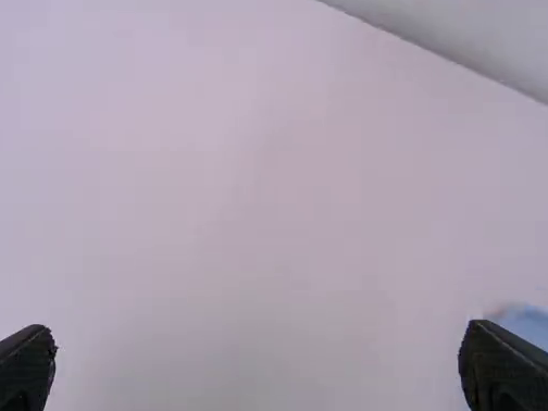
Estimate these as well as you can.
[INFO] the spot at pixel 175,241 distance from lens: 240 millimeters
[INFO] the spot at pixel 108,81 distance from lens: 263 millimeters
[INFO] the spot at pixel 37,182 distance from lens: 230 millimeters
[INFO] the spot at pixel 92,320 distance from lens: 215 millimeters
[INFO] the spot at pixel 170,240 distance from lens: 240 millimeters
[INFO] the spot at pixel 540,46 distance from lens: 344 millimeters
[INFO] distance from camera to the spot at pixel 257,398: 225 millimeters
